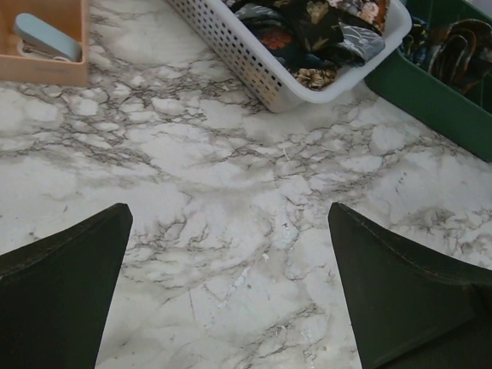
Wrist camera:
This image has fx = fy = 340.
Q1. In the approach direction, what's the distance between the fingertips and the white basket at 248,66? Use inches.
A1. 10.8

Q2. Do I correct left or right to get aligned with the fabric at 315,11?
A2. right

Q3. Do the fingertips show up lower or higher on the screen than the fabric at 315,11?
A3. lower

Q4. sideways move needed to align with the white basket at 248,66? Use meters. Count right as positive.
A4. 0.011

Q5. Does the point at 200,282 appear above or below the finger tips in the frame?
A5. below

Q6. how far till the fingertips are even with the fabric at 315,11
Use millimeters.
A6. 260

